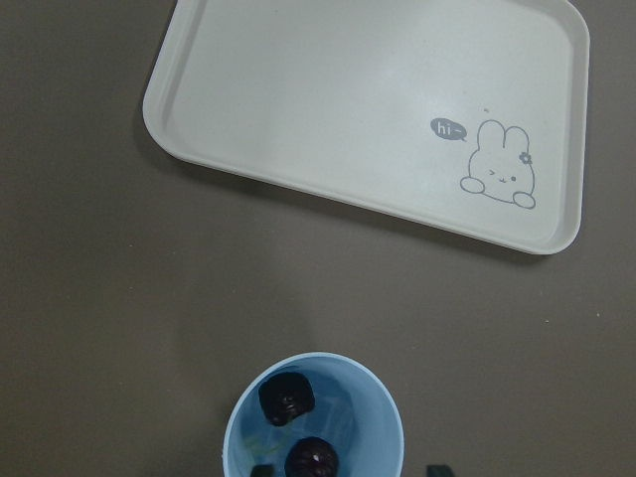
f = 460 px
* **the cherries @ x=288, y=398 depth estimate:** 24.0 cm.
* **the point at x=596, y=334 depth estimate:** 32.3 cm.
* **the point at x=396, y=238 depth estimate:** 30.8 cm.
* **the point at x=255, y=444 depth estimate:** 24.8 cm.
